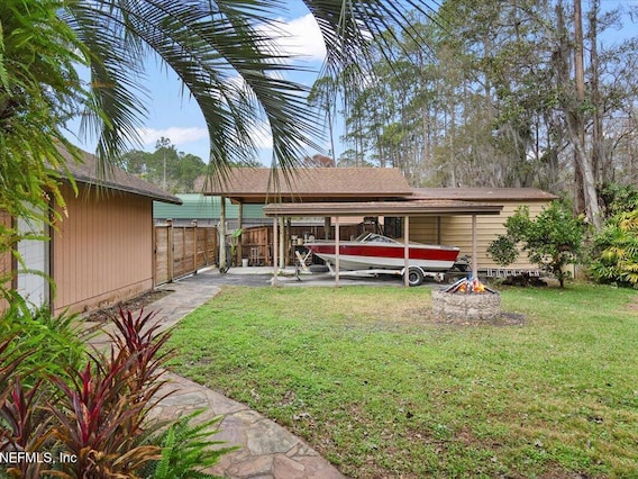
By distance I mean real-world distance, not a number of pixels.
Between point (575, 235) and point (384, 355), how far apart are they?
7387 millimetres

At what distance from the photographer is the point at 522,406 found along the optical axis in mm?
3292

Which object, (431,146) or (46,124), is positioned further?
(431,146)

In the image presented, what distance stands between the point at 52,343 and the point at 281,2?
226 cm

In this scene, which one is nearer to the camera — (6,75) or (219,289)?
(6,75)

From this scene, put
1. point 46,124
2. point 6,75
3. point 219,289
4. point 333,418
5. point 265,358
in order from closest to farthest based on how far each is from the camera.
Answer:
point 6,75 < point 46,124 < point 333,418 < point 265,358 < point 219,289

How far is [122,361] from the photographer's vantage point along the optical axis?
5.72ft

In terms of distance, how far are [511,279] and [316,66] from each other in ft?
35.2

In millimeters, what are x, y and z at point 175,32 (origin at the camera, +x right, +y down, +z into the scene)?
(-994, -1437, 2509)

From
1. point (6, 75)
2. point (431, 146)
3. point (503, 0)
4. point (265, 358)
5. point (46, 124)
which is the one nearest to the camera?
point (6, 75)

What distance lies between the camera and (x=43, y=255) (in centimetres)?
523

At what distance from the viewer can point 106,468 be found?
1.19 meters

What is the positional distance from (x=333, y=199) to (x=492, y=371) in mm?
10672

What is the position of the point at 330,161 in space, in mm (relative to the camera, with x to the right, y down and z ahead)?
(73, -492, 2299)

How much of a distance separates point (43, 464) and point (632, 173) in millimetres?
24243

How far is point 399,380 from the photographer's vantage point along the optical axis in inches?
147

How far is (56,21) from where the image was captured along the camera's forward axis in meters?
1.33

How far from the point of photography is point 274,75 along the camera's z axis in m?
2.29

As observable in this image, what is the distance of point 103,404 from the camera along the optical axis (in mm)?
1377

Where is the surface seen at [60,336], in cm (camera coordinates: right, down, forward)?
(-124, 47, 173)

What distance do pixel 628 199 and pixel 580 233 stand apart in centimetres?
484

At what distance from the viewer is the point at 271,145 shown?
2.57 m

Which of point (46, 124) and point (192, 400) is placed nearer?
point (46, 124)
